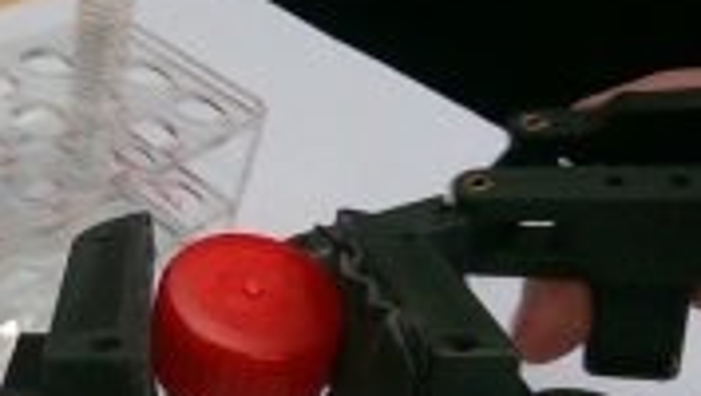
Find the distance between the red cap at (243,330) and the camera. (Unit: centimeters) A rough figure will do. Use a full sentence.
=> The estimated depth of the red cap at (243,330) from the camera is 8 centimeters.
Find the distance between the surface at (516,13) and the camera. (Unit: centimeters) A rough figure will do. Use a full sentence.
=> The estimated depth of the surface at (516,13) from the camera is 102 centimeters.
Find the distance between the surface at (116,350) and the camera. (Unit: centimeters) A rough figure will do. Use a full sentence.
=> The estimated depth of the surface at (116,350) from the camera is 7 centimeters.
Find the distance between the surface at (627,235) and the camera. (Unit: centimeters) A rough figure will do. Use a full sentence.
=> The estimated depth of the surface at (627,235) from the camera is 17 centimeters.
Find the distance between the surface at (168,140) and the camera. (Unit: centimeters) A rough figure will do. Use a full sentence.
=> The estimated depth of the surface at (168,140) from the camera is 26 centimeters.
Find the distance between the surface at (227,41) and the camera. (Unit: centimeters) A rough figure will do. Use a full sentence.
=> The estimated depth of the surface at (227,41) from the camera is 47 centimeters.
